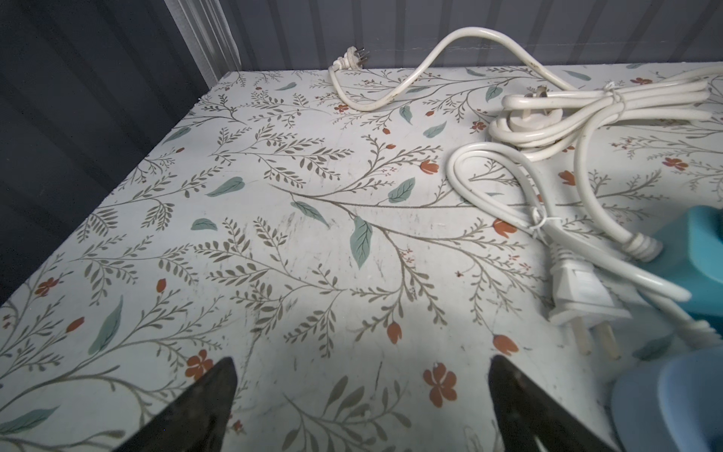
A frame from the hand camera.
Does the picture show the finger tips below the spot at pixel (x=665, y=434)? no
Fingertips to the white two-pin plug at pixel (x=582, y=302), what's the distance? 113 mm
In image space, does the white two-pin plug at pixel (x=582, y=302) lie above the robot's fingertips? yes
